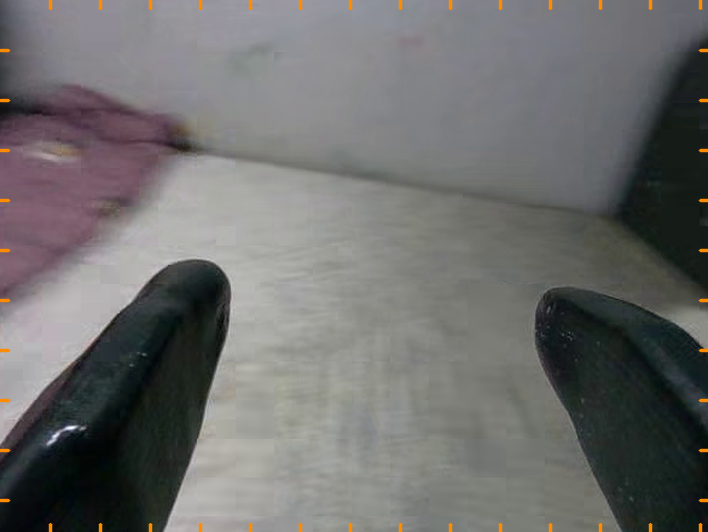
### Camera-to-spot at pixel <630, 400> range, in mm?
About 71 mm from the camera.

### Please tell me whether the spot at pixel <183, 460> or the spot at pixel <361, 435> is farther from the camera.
The spot at pixel <361, 435> is the more distant one.

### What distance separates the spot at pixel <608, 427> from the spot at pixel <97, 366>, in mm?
About 76 mm, straight-line.

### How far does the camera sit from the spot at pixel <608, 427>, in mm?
About 77 mm from the camera.

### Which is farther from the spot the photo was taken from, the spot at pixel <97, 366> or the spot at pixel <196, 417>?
It's the spot at pixel <196, 417>.

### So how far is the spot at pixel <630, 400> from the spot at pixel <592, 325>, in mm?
About 14 mm, straight-line.

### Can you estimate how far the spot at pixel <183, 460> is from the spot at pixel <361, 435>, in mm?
I get 538 mm.

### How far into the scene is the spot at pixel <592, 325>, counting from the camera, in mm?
Maybe 82 mm.

